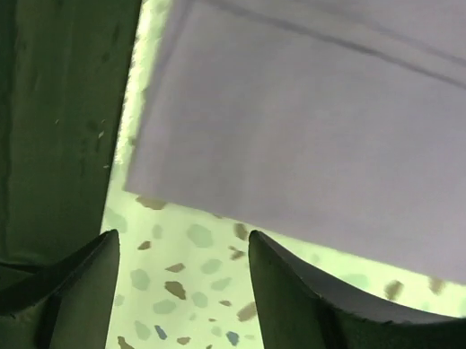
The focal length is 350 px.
> By how much should the gripper move forward to bring its tips level with the fabric at (303, 117)?
A) 8.7 cm
B) 12.8 cm
A
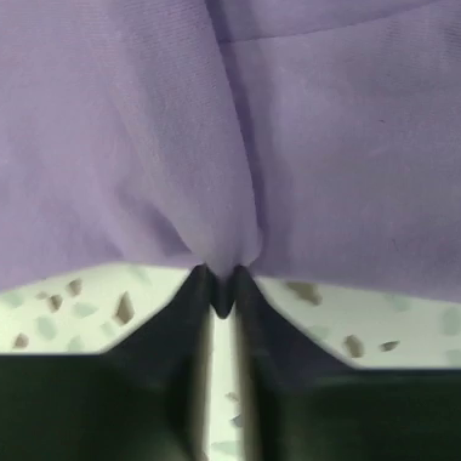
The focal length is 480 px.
> By how much should the gripper move forward to bring its tips level with the lilac cloth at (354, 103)?
A) 1.4 cm
B) 2.7 cm
B
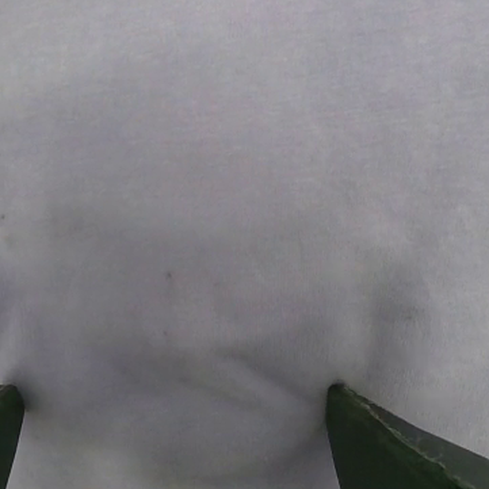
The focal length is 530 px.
> By how much should the gripper move forward to bring its tips level with the fabric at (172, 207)? Answer in cm.
2.2 cm
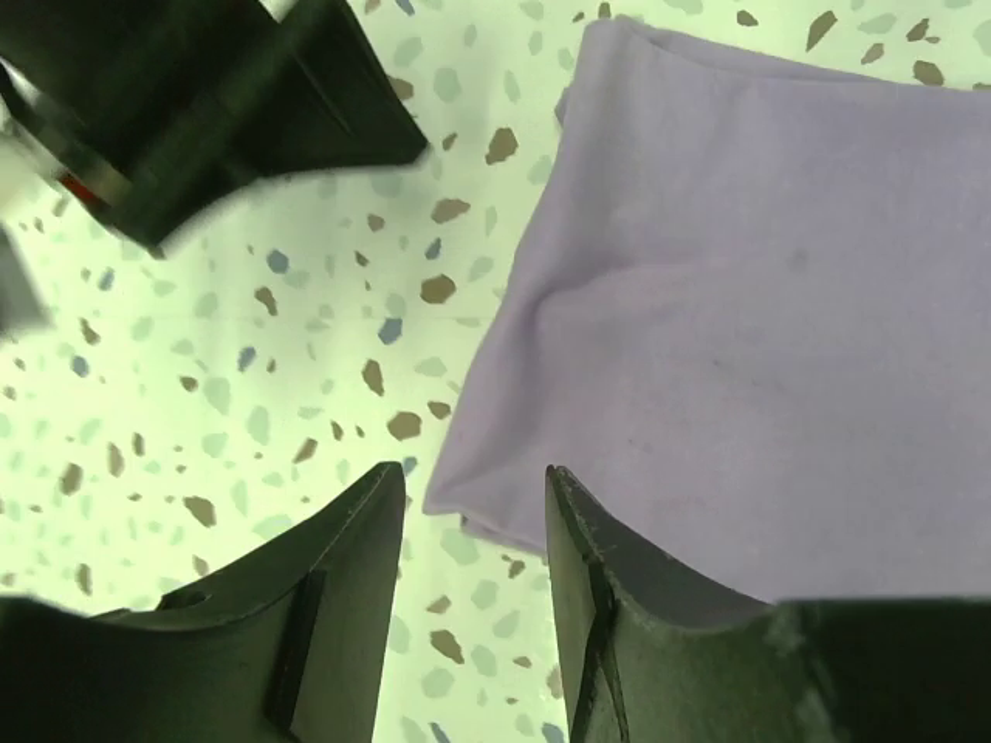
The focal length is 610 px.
> By how much should the gripper move forward to bring its tips level with the lilac cloth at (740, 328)?
A) 32.1 cm
B) 55.2 cm
C) 10.9 cm
D) 18.7 cm
C
